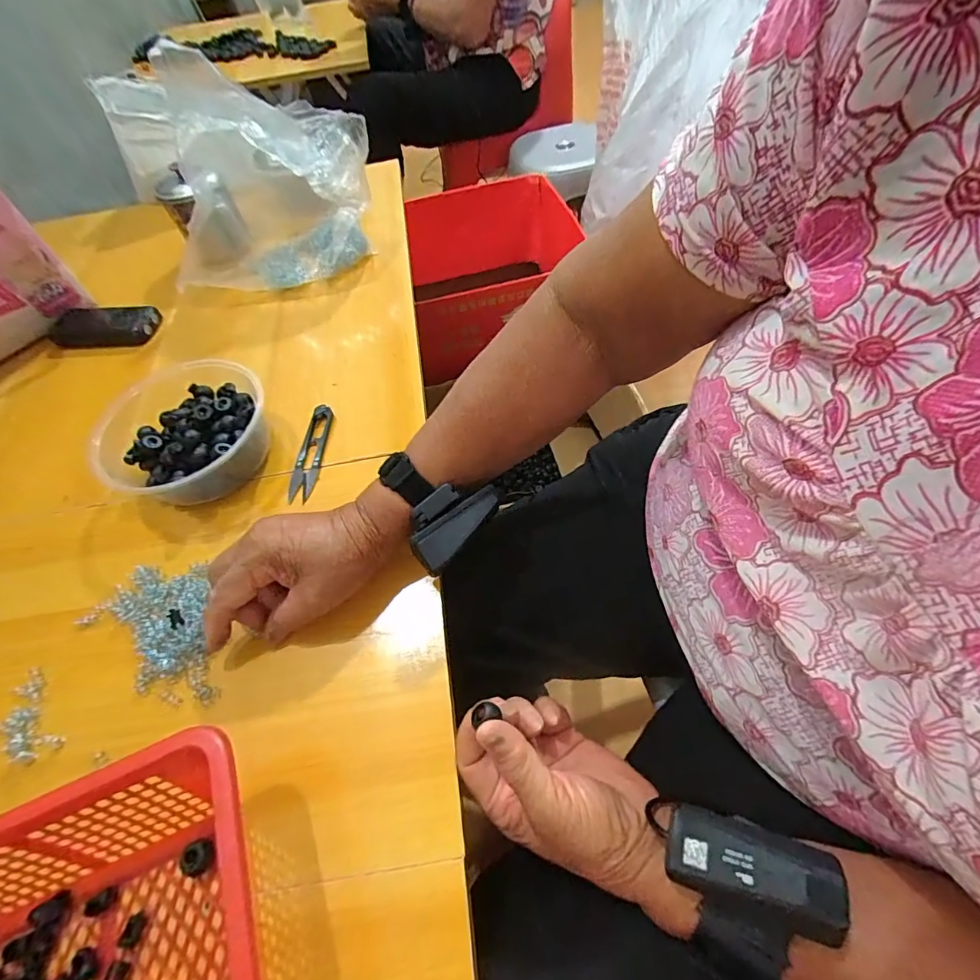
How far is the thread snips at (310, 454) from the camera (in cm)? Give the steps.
Opposite edges: (324, 404), (290, 504)
True size ≈ 9.7 cm
Size in the image = sqrt((324 - 290)^2 + (504 - 404)^2) = 106 px
Focal length ≈ 470 px
Distance from the camera = focal length * true size / size in the image = 470 * 9.7 / 106 = 43.0 cm
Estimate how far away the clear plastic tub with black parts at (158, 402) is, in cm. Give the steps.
Opposite edges: (91, 438), (270, 438)
True size ≈ 15.7 cm
Size in the image = 270 - 91 = 179 px
Distance from the camera = focal length * true size / size in the image = 470 * 15.7 / 179 = 41.2 cm
